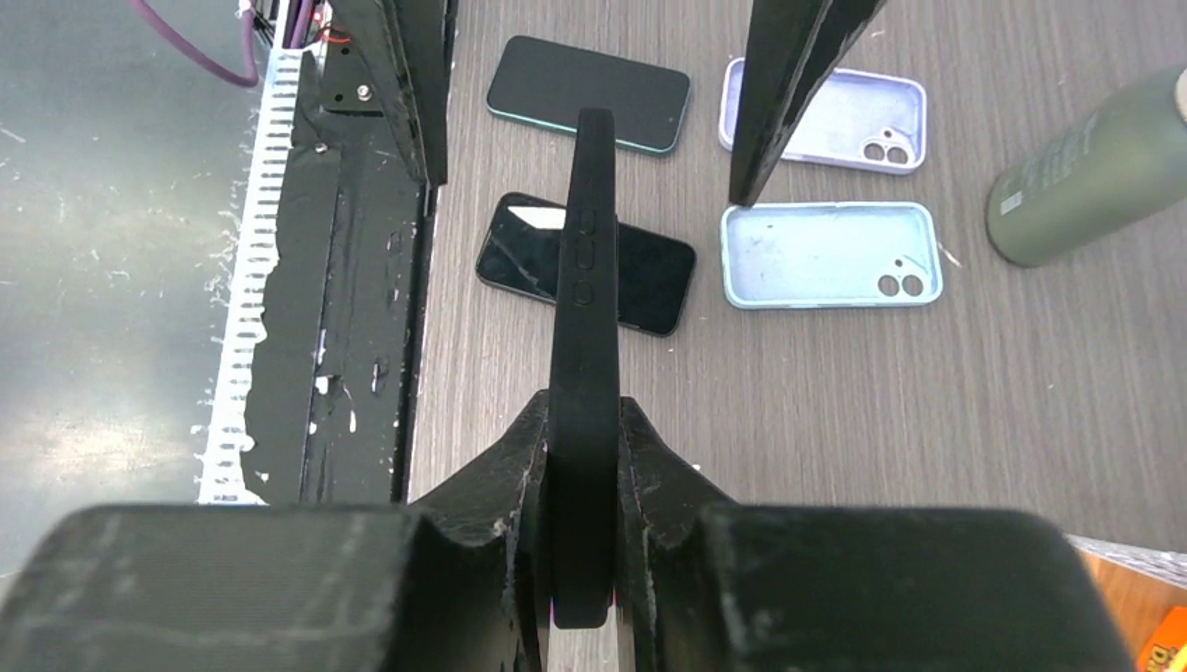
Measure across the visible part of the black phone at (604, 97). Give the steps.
Actual size ≈ 14.5 cm
Edges: (495, 72), (682, 116)
Size in the image = sqrt((682 - 495)^2 + (116 - 72)^2) = 192 px
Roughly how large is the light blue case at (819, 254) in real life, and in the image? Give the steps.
Actual size ≈ 15.5 cm
Edges: (723, 257), (937, 252)
Size in the image = sqrt((937 - 723)^2 + (257 - 252)^2) = 214 px
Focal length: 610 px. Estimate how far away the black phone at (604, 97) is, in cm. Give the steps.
Depth = focal length * actual size / size in the image = 610 * 14.5 / 192 = 46.1 cm
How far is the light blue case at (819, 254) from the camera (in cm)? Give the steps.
Depth = focal length * actual size / size in the image = 610 * 15.5 / 214 = 44.2 cm
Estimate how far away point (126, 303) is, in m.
0.423
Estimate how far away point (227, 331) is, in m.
0.420
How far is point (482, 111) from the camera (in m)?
0.459
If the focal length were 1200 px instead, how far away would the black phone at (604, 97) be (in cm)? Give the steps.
Depth = focal length * actual size / size in the image = 1200 * 14.5 / 192 = 90.6 cm
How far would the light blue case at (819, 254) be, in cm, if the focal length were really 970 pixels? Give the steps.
Depth = focal length * actual size / size in the image = 970 * 15.5 / 214 = 70.3 cm
